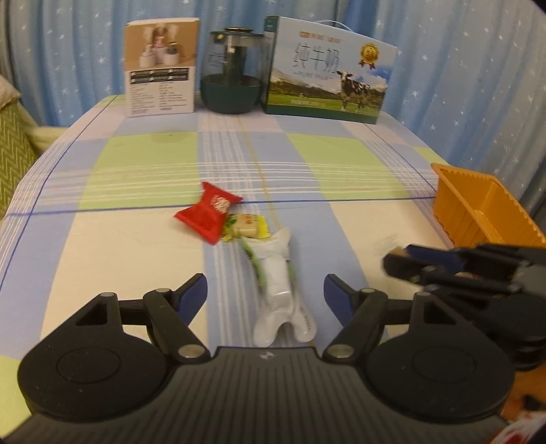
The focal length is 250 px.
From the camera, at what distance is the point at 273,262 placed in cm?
19.9

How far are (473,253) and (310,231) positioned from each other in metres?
0.161

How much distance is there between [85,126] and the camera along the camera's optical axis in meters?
0.374

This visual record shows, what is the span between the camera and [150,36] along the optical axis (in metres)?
0.321

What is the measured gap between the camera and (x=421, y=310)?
73 mm

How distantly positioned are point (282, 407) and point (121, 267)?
201 mm

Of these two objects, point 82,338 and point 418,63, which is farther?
point 418,63

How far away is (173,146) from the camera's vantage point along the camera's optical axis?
0.344 m

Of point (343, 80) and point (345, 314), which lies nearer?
point (345, 314)

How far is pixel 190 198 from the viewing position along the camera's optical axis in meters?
0.270

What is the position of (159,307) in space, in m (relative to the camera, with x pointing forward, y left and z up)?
(0.082, 0.038, -0.033)

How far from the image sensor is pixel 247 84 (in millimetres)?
434

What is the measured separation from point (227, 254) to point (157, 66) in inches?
14.30

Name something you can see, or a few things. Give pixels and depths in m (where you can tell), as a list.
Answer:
- dark glass jar [231, 85]
- white box [160, 67]: 0.366 m
- yellow candy [245, 227]: 0.236 m
- red packet [207, 212]: 0.233 m

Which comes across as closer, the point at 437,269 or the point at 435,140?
the point at 437,269

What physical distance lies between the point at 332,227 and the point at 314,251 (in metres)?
0.042

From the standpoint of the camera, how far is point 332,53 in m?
0.414

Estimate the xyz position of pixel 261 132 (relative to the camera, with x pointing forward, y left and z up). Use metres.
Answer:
(0.411, 0.008, 0.140)
